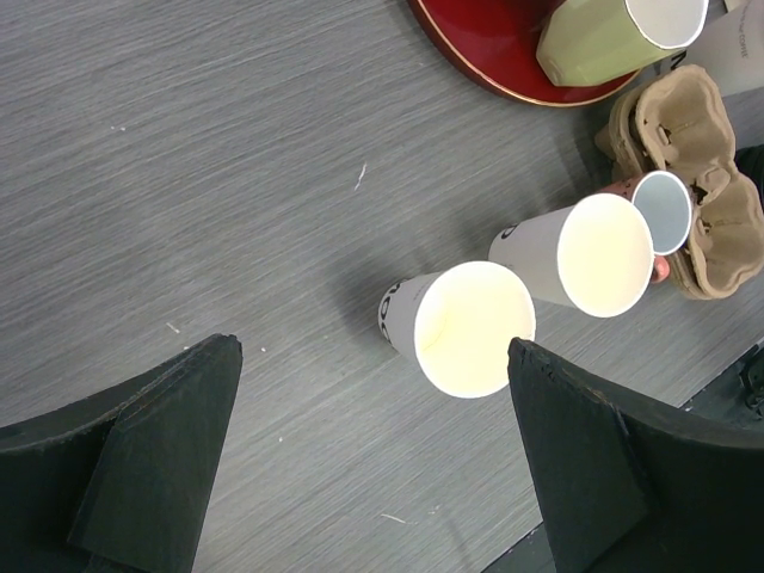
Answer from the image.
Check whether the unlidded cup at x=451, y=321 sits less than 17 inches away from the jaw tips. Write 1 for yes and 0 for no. 1
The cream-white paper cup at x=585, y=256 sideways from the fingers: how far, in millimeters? It comes to 164 millimeters to the right.
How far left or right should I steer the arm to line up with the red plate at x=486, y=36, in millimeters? 99 millimeters to the right to line up with the red plate at x=486, y=36.
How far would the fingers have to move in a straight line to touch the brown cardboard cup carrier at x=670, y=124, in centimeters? Approximately 44.7 centimeters.
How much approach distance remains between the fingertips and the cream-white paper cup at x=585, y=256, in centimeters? Roughly 17.2 centimeters ahead of the tips.
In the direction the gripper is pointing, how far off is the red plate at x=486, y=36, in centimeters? 35.7 centimeters in the pointing direction.
